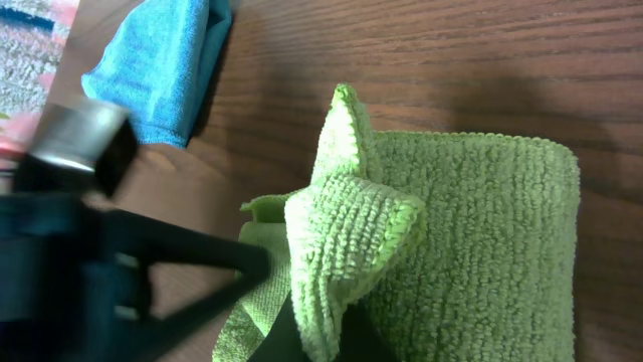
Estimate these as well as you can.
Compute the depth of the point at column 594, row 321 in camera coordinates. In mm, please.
about 114 mm
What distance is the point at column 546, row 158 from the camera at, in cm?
about 9.8 cm
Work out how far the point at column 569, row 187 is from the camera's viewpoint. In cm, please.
about 9.7 cm
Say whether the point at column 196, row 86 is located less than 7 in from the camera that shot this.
no
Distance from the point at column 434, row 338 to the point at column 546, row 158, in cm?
about 6.3 cm
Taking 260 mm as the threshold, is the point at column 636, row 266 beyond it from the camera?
no
